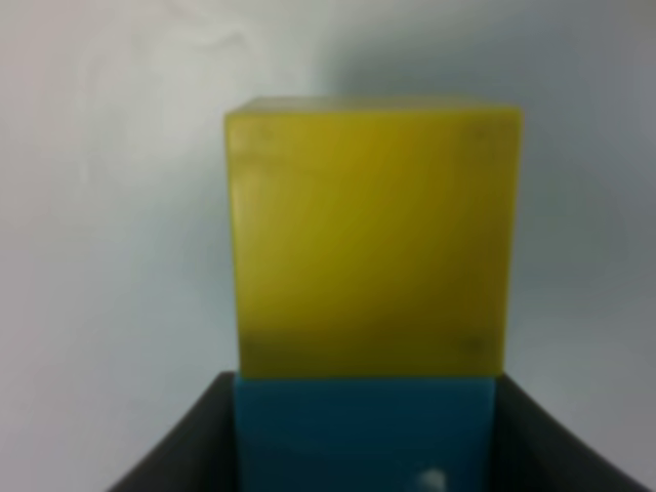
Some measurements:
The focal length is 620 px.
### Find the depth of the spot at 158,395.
~4.3 inches

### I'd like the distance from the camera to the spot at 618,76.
~6.9 inches

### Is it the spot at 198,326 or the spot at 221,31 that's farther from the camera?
the spot at 198,326

